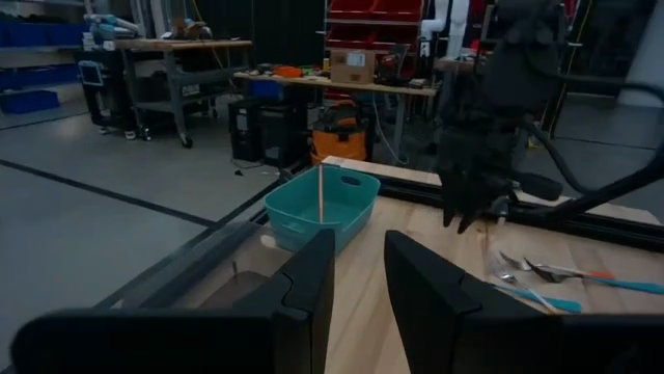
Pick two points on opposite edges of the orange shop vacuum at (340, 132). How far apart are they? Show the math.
True size ≈ 44.0 cm
Endpoints: (312, 132), (365, 132)
Size in the image = 365 - 312 = 53 px
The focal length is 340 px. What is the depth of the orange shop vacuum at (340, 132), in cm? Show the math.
Depth = focal length · true size / size in the image = 340 · 44.0 / 53 = 282.3 cm
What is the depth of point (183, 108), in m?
3.593
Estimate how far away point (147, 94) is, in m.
3.583
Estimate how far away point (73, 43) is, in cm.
467.6
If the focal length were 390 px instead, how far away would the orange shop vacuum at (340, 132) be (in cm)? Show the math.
Depth = focal length · true size / size in the image = 390 · 44.0 / 53 = 323.8 cm
